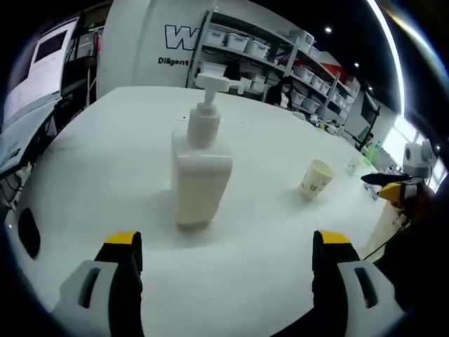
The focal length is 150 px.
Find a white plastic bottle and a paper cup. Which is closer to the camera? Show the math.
White plastic bottle: at (201, 168), depth ≈ 14.1 cm
Paper cup: at (318, 175), depth ≈ 28.4 cm
Comparison: 14.1 < 28.4
Closer: white plastic bottle
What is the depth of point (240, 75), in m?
2.458
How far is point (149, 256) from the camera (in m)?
0.151
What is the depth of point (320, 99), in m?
3.053
